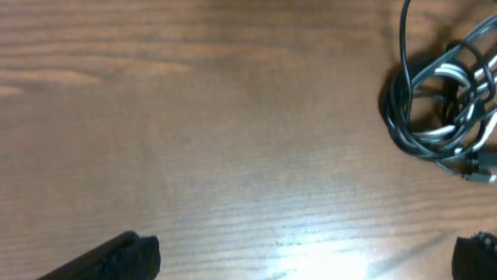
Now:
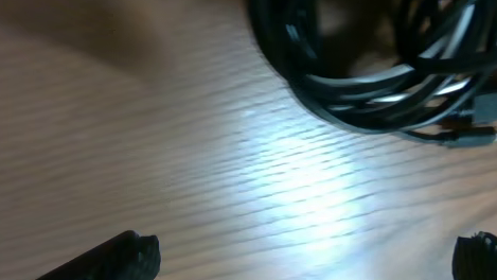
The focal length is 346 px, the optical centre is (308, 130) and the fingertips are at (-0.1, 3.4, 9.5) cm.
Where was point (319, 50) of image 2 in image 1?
[408, 123]
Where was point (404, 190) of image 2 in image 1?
[441, 208]
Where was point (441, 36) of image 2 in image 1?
[462, 115]
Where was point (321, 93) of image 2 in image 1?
[409, 137]
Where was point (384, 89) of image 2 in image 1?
[438, 137]
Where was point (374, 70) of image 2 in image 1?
[433, 129]
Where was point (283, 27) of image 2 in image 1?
[399, 109]
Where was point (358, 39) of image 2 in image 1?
[423, 123]
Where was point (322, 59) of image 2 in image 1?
[409, 127]
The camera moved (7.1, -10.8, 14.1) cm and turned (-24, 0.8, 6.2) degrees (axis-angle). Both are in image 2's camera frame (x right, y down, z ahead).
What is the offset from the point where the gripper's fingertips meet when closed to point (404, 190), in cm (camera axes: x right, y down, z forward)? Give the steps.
Match in image 1: (441, 208)
Lens distortion: small
Without the rotation = (441, 208) rotated by (24, -0.8, -6.2) degrees = (436, 46)
Shift in y = 46 - 190 = -144 px
Pixels from centre = 46 - 130 = -84 px
Depth = (focal length * move down - pixels from centre * move ahead) / shift = (346 * (-10.8) - (-84) * 14.1) / (-144) = (-3736.8 - (-1184.4)) / (-144) = -2552.4 / (-144) = 17.7 cm
Right of the camera = (x - centre x) * depth / focal length = (404 - 308) * 17.7 / 346 = 4.9 cm
Down from the camera = (y - centre y) * depth / focal length = (190 - 130) * 17.7 / 346 = 3.1 cm
From the fingertips = (right, down, depth) - fingertips = (4.9, 3.1, 17.7) - (-0.1, 3.4, 9.5) = (5.0, -0.3, 8.2) cm
Between the fingers? no
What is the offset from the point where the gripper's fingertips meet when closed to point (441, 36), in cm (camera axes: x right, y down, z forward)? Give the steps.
Match in image 1: (462, 115)
Lens distortion: small
Without the rotation = (462, 115) rotated by (24, -0.8, -6.2) degrees = (464, -61)
Shift in y = -61 - 36 = -97 px
Pixels from centre = -61 - 130 = -191 px
Depth = (focal length * move down - pixels from centre * move ahead) / shift = (346 * (-10.8) - (-191) * 14.1) / (-97) = (-3736.8 - (-2693.1)) / (-97) = -1043.7 / (-97) = 10.8 cm
Right of the camera = (x - centre x) * depth / focal length = (441 - 308) * 10.8 / 346 = 4.2 cm
Down from the camera = (y - centre y) * depth / focal length = (36 - 130) * 10.8 / 346 = -2.9 cm
From the fingertips = (right, down, depth) - fingertips = (4.2, -2.9, 10.8) - (-0.1, 3.4, 9.5) = (4.3, -6.3, 1.3) cm
Between the fingers? no
